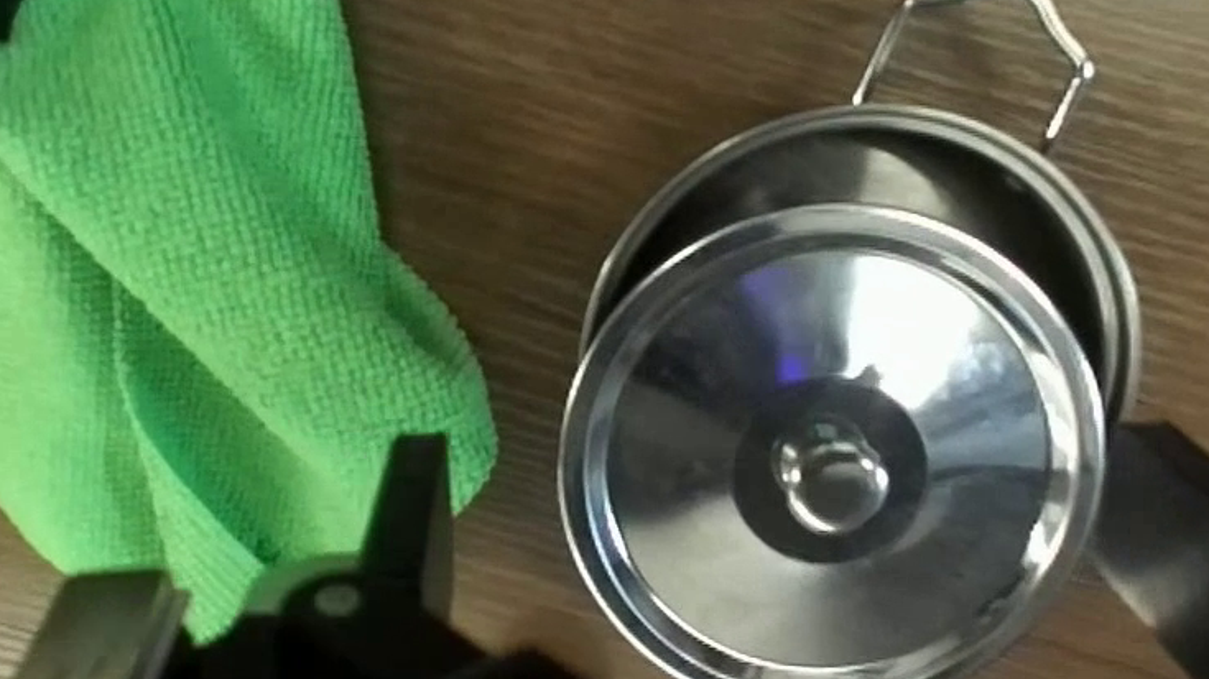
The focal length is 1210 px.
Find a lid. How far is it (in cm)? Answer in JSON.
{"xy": [836, 411], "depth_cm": 21.6}
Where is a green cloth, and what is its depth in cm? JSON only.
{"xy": [91, 383], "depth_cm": 23.0}
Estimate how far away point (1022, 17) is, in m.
0.230
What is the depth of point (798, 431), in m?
0.218
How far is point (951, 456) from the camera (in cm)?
21.5
